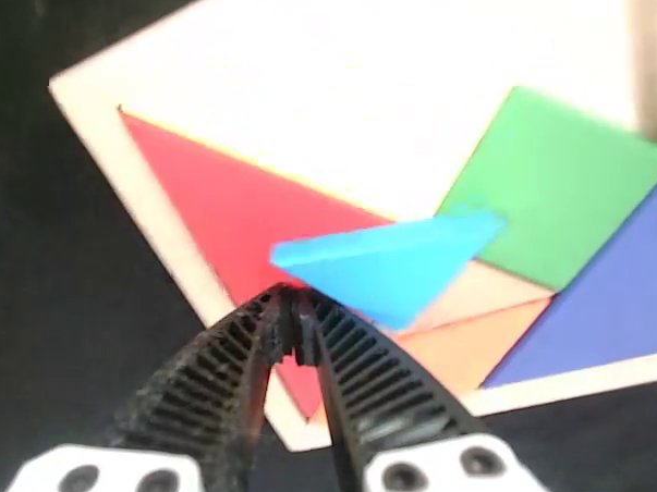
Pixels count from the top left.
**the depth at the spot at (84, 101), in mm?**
Maybe 100 mm.

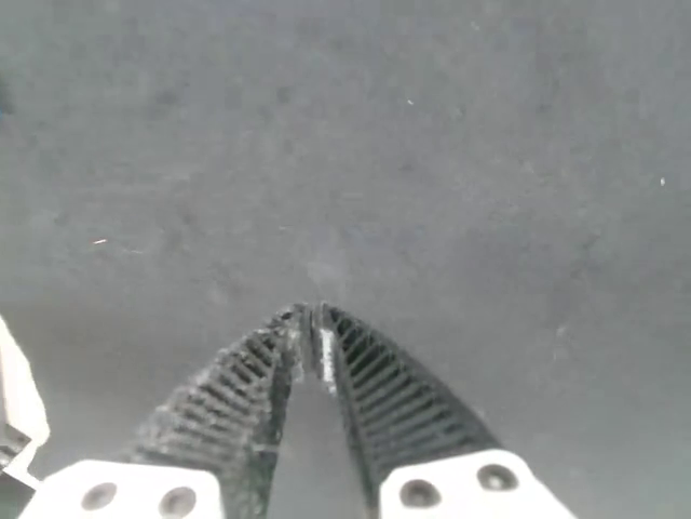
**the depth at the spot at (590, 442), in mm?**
Maybe 244 mm.

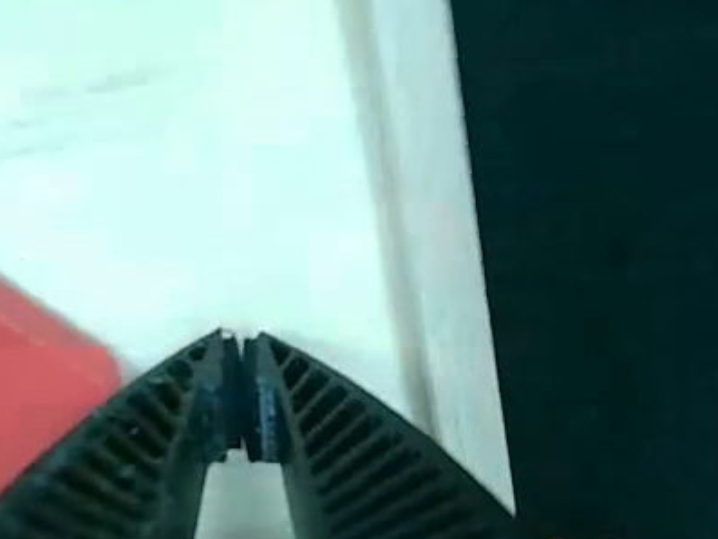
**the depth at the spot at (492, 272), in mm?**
Maybe 130 mm.

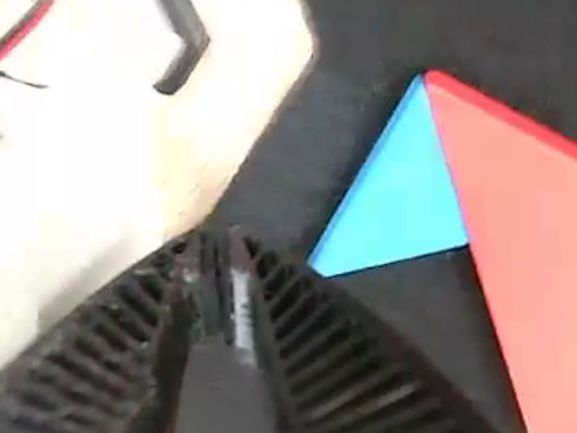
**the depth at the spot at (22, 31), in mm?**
Maybe 163 mm.

